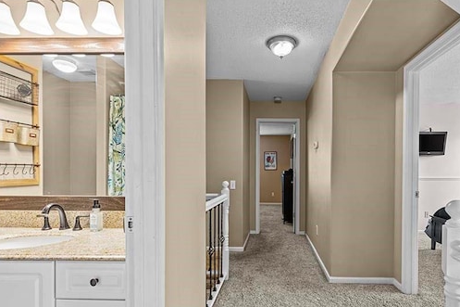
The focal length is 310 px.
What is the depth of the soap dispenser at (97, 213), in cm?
176.6
